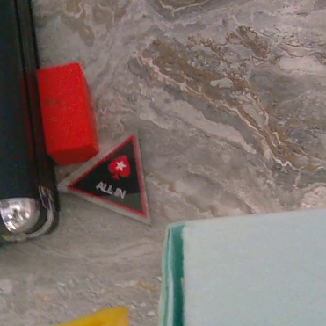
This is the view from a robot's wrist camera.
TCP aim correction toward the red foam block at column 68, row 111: Left: 6.5 cm and up: 2.5 cm
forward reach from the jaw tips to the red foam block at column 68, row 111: 15.4 cm
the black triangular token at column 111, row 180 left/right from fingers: Left: 3.8 cm
